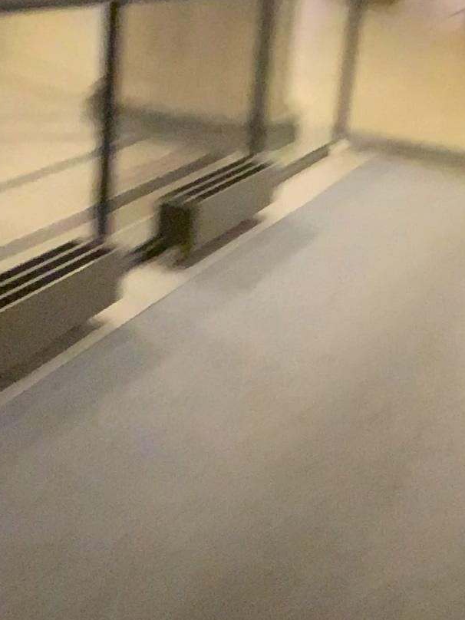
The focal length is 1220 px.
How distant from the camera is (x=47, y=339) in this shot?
13.5ft

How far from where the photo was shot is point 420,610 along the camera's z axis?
2862 mm

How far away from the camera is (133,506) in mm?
3227

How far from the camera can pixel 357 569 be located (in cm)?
302

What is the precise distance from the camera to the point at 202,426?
148 inches

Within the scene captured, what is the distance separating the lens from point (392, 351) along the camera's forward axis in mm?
4554

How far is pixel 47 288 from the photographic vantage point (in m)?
4.11
